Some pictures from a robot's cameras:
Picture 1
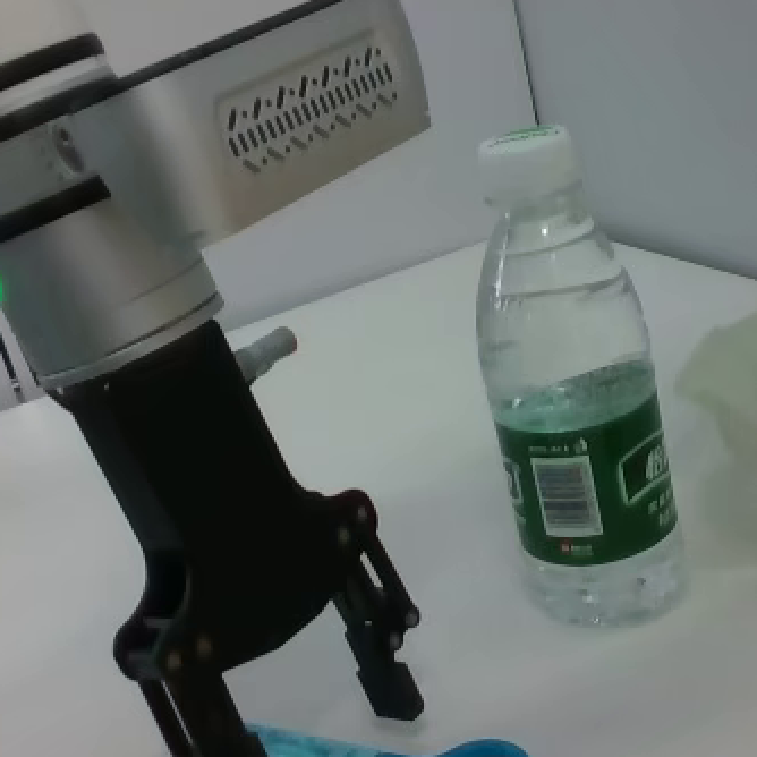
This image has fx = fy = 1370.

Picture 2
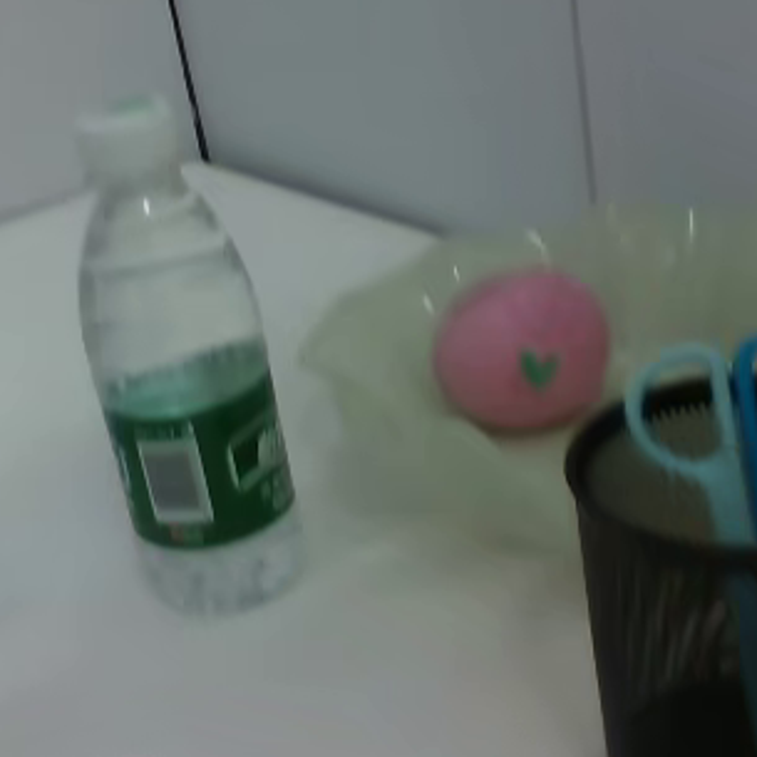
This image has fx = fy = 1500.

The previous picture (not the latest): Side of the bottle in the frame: right.
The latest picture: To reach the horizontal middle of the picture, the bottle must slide right.
